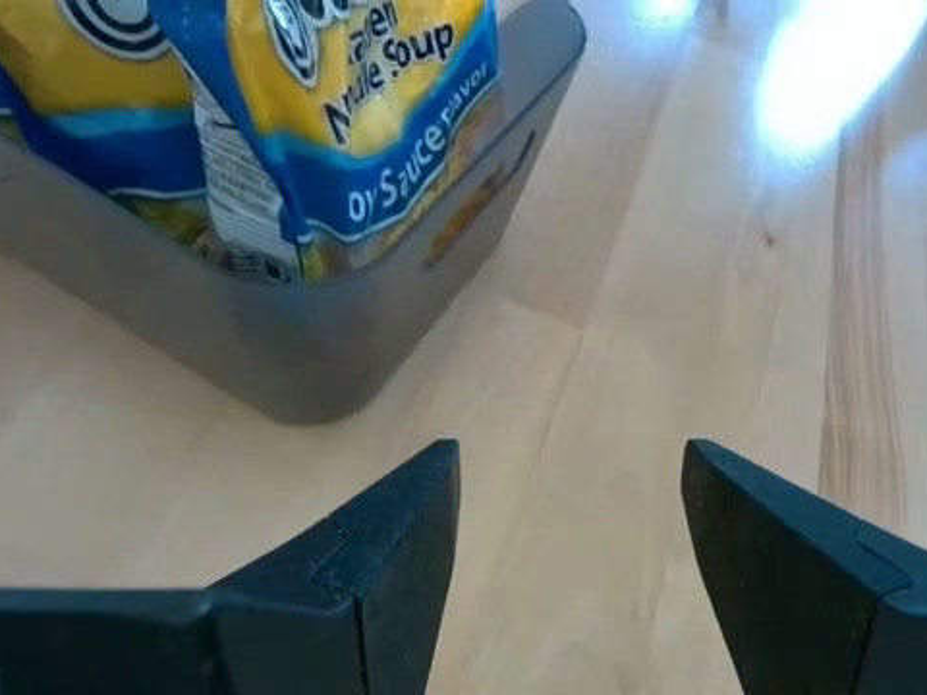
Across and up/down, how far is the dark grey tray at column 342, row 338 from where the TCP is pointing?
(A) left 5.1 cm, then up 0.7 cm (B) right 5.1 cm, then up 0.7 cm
A
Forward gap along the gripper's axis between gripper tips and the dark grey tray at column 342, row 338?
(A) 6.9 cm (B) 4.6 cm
B
